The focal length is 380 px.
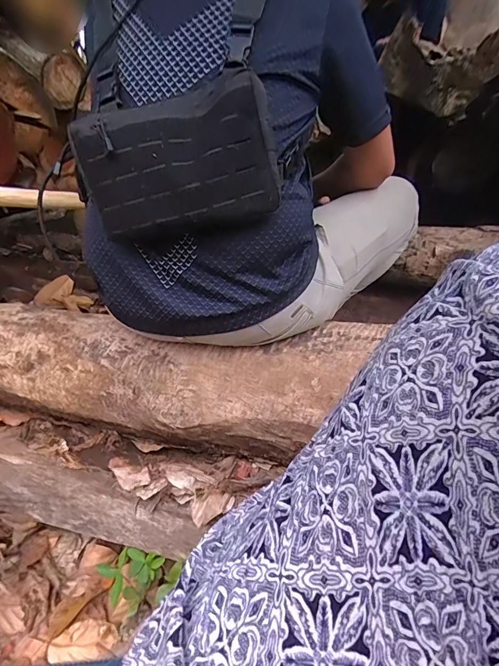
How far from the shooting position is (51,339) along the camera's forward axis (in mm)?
740

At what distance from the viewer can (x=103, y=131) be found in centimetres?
45.1

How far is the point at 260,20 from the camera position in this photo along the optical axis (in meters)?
0.476

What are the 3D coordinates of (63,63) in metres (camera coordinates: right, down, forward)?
(-0.539, -0.777, 1.102)

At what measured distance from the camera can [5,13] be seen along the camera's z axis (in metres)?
1.065

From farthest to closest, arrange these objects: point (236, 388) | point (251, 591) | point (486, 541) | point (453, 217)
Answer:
point (453, 217) > point (236, 388) > point (251, 591) > point (486, 541)

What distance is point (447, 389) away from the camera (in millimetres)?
117

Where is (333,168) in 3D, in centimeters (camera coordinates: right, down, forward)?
(18.1, -35.3, 82.0)

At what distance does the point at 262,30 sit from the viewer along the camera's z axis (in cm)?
47.2

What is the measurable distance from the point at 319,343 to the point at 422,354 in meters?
0.524

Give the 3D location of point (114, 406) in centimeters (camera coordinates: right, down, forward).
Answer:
(-24.5, 13.3, 69.2)

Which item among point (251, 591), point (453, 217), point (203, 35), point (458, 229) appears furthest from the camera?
point (453, 217)

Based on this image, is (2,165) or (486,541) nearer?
(486,541)

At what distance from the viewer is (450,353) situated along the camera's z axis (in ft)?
0.400

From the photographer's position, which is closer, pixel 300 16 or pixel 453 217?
pixel 300 16

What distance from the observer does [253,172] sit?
455mm

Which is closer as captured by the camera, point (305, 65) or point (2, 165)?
point (305, 65)

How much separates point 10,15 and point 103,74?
3.026ft

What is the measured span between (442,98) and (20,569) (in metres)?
1.529

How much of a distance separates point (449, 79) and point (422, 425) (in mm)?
1284

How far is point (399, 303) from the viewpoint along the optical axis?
120.6 centimetres

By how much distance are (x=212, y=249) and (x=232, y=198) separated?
0.085 m

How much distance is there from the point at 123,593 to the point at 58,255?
1.014 m
